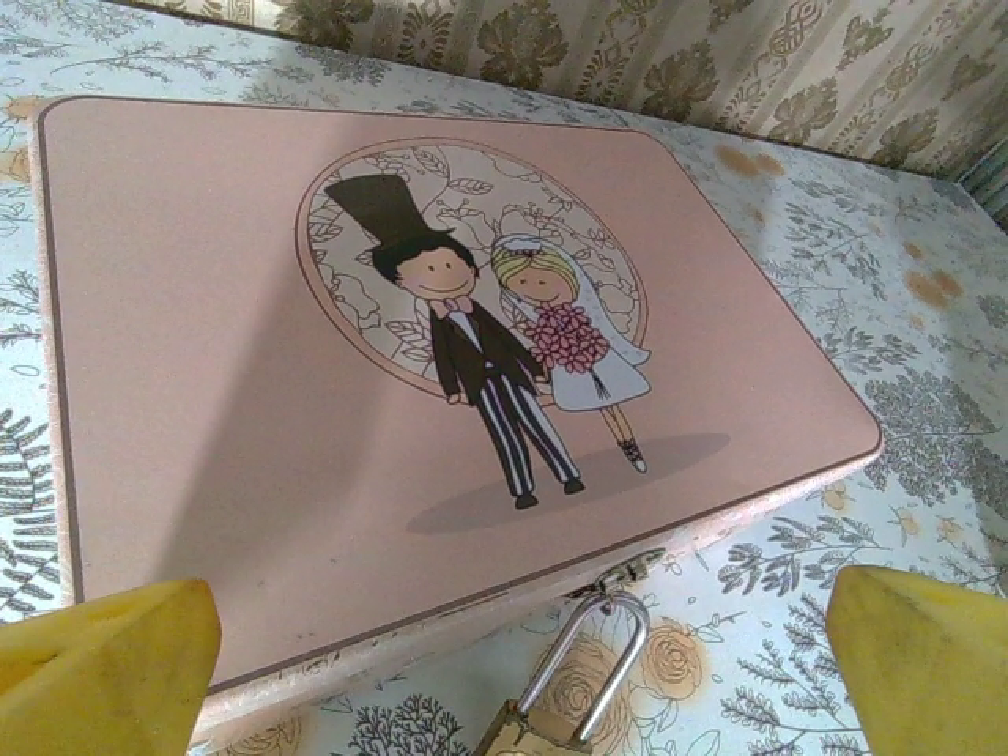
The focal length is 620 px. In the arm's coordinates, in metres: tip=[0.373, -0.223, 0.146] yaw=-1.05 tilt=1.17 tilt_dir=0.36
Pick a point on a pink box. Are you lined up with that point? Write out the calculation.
Pink box: pixel (205, 363)
Going straight down, the gripper lands at: (372, 741)
Error right in the image ≈ -0.064 m
Error up in the image ≈ 0.062 m
Image right, in the arm's axes = (cos(yaw), sin(yaw)) = (cos(-1.05), sin(-1.05)) = (0.498, -0.867)
Image up, in the arm's axes = (-sin(yaw), cos(yaw)) = (0.867, 0.498)
Move = error right × image right + error up × image up = -0.064 × (0.498, -0.867) + 0.062 × (0.867, 0.498) = (0.022, 0.086) m
Goal = tip + move = (0.373, -0.223) + (0.022, 0.086) = (0.395, -0.137) m
Distance to move = √(0.022² + 0.086²) = 0.089 m
Lined up (within 0.02 m)? 0.089 ≥ 0.02, so no
